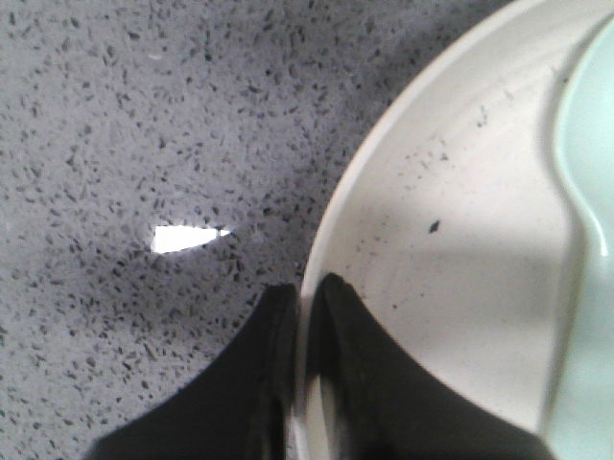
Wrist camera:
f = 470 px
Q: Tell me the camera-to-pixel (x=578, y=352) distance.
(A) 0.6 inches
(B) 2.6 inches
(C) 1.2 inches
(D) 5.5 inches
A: (D)
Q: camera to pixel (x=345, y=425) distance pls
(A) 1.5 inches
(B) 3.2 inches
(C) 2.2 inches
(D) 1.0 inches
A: (B)
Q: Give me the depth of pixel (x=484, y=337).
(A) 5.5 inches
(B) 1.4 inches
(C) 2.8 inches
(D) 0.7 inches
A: (A)
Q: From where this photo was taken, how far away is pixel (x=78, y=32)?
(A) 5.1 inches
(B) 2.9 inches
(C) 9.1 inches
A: (A)
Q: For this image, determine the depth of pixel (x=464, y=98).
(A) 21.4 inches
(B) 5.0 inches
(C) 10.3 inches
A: (B)
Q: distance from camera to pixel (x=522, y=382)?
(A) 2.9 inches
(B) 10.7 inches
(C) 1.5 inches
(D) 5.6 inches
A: (D)
